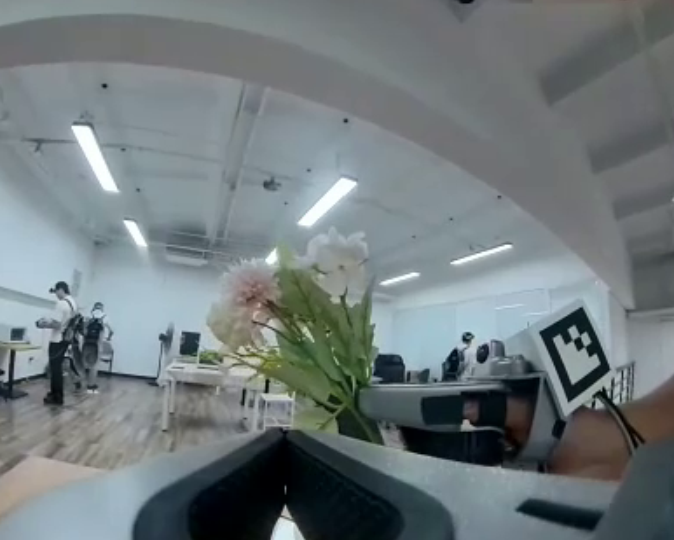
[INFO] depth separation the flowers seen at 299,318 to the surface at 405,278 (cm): 631.2
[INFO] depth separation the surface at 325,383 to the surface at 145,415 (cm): 224.4
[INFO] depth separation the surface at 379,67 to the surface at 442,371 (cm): 449.8
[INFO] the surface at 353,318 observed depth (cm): 20.4
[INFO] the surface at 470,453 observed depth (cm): 14.7
